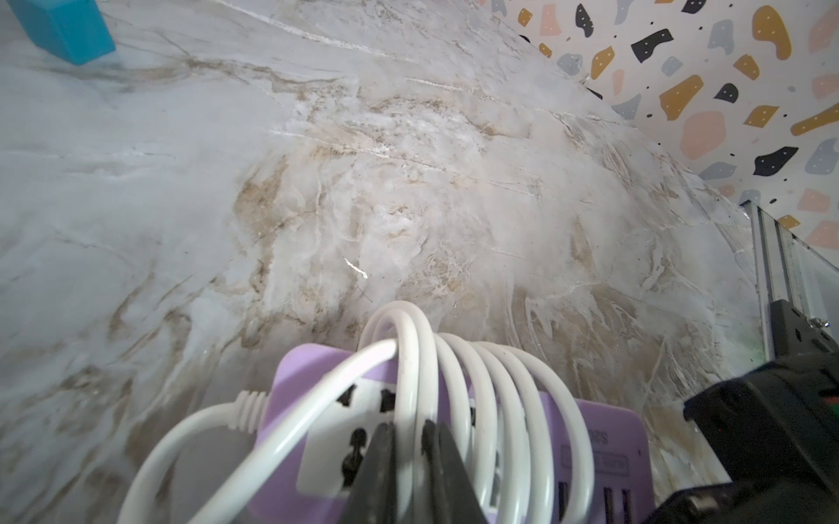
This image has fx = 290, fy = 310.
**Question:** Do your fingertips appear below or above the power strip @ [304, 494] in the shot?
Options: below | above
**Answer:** above

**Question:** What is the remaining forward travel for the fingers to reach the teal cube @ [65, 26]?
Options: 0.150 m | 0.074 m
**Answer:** 0.150 m

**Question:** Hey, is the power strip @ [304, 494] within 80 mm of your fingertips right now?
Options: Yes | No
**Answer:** Yes

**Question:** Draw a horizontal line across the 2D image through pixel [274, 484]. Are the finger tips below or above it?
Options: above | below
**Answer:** above

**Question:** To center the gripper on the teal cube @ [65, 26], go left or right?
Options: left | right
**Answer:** left

